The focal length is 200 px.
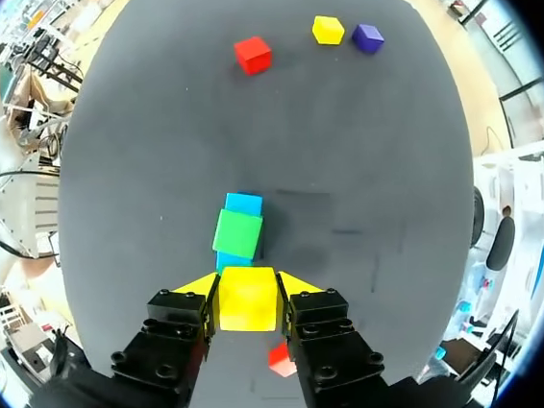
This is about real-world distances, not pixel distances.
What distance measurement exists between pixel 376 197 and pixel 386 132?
3.13 inches

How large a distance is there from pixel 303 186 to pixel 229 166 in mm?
75

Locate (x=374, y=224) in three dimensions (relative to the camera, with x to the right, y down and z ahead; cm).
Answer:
(11.1, 2.2, 20.0)

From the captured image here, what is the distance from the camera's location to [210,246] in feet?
0.640

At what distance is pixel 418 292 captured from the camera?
0.203 m

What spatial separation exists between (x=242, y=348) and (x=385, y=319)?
7.24 inches

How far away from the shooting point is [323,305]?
6.6 centimetres

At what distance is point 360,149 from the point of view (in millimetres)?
199

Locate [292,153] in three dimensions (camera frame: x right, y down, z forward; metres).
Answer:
(0.021, -0.050, 0.197)

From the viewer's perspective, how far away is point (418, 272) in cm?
20.2

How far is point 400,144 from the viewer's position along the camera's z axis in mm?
201

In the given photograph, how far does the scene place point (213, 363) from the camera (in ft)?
0.642

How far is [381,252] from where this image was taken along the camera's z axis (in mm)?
201

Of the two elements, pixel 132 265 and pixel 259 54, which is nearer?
pixel 259 54

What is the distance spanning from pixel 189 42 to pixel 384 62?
27.1 cm

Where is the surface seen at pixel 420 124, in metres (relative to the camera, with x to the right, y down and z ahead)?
(0.200, -0.104, 0.202)

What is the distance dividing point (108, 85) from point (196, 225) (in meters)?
0.258

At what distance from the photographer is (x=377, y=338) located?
202mm

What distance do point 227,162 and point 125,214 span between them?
0.448 ft

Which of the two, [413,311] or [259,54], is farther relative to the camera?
[413,311]
